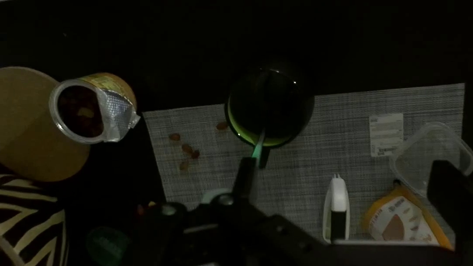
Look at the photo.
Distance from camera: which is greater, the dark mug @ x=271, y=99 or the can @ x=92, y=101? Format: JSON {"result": "can"}
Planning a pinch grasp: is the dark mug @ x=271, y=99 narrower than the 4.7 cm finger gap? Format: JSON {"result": false}
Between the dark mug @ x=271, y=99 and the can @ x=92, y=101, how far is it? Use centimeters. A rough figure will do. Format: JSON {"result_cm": 26}
